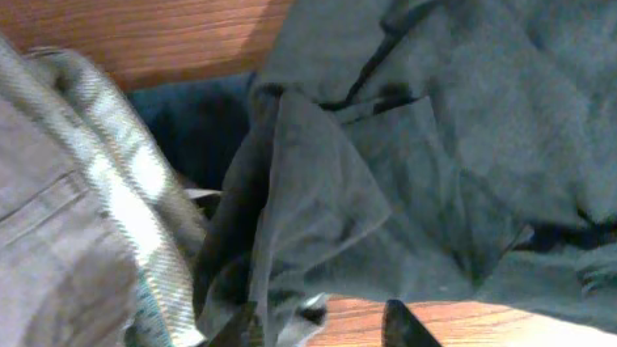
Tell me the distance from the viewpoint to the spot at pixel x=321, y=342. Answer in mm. 264
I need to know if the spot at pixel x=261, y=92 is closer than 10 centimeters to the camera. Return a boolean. false
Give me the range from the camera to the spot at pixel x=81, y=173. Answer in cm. 20.5
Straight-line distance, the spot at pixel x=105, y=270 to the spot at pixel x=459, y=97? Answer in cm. 20.5
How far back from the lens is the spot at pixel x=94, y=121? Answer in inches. 8.8
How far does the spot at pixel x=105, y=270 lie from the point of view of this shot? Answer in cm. 20.2
